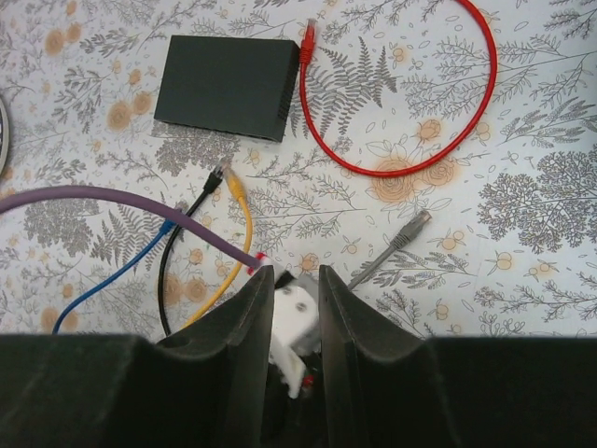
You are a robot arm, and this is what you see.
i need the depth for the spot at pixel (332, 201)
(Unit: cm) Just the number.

37

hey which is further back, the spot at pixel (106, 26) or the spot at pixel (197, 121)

spot at pixel (106, 26)

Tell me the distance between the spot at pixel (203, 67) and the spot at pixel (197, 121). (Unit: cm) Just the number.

6

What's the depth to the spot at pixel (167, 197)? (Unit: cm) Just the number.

45

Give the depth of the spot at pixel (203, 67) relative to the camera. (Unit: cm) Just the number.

40

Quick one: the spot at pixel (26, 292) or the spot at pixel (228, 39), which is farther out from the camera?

spot at pixel (26, 292)

